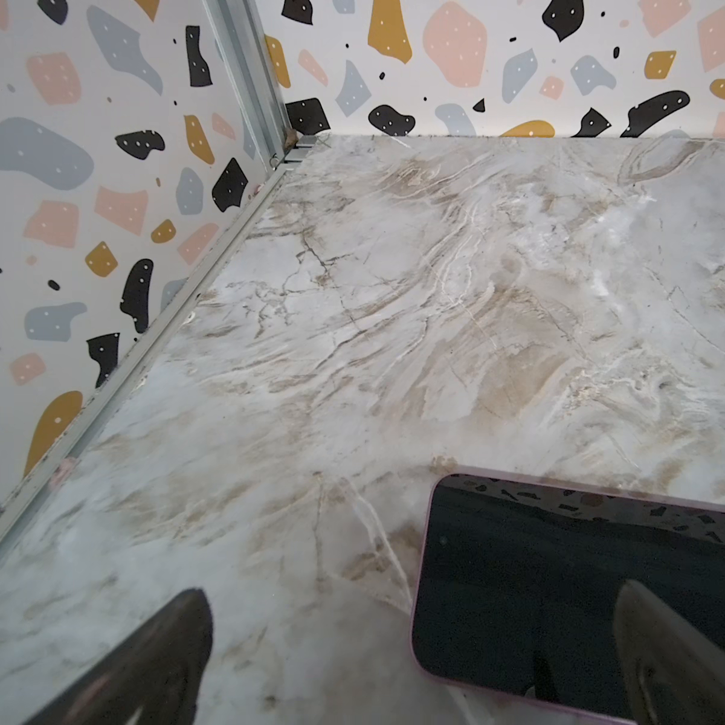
Along the approach direction, how far is the phone near (x=547, y=610) past the fingertips in centimeters?
3.2 centimetres

Quick one: lateral offset from the jaws to the phone near (x=547, y=610) in centimeters?
4.8 centimetres to the right

